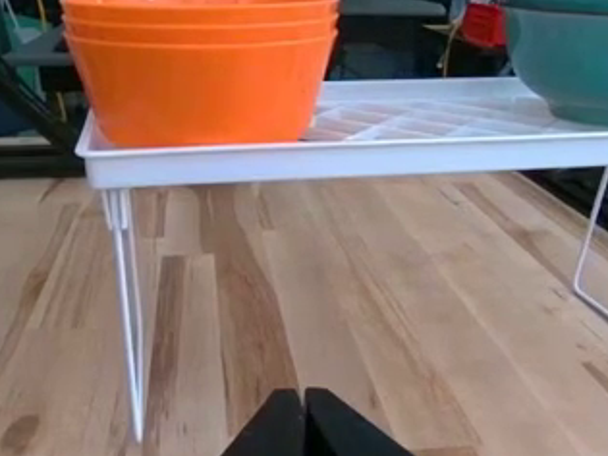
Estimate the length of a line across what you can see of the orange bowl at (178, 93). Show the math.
True size ≈ 10.3 cm
Edge pixels: (85, 89), (317, 89)
Apparent size = 317 - 85 = 232 px
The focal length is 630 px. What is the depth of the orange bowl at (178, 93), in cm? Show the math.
Depth = focal length · true size / apparent size = 630 · 10.3 / 232 = 28.0 cm
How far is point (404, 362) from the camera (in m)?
0.393
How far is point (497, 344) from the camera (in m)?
0.408
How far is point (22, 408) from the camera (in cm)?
35.3
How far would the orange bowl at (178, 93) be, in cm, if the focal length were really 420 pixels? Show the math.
Depth = focal length · true size / apparent size = 420 · 10.3 / 232 = 18.6 cm
